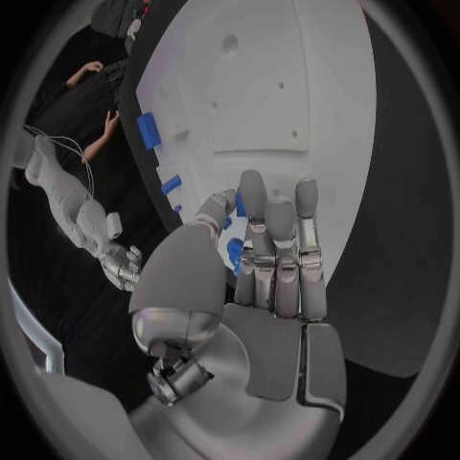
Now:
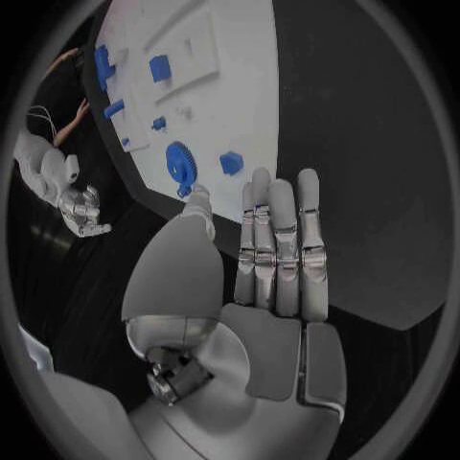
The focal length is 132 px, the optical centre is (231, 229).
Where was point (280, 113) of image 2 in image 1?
[338, 263]
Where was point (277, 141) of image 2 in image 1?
[331, 276]
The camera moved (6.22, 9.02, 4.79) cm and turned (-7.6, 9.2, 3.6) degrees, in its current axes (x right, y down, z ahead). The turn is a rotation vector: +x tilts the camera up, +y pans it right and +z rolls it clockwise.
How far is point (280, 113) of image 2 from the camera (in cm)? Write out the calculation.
Same point in image 1: (338, 263)
Lens distortion: too large to triangulate
Depth by eye ≈ 9.7 cm
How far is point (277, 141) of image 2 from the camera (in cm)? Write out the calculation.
Same point in image 1: (331, 276)
Lens distortion: too large to triangulate
Depth by eye ≈ 11.4 cm
